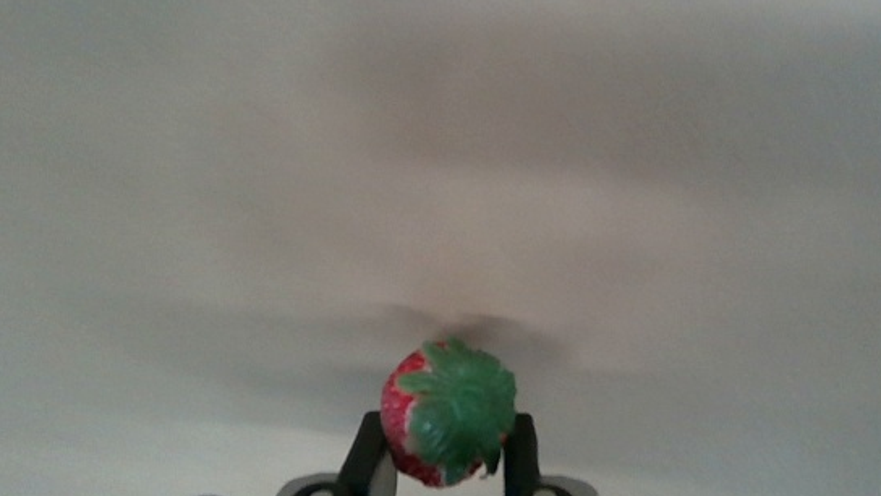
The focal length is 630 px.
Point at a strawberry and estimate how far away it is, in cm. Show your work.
Position in the image: (447, 399)
Opposite edges: (447, 341), (447, 485)
Span in the image = 485 - 341 = 144 px
Actual span ≈ 3.3 cm
Distance from the camera = focal length · actual span / span in the image = 630 · 3.3 / 144 = 14.4 cm
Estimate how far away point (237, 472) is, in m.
0.187
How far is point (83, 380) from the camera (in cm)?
17.3
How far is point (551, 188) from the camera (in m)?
0.145
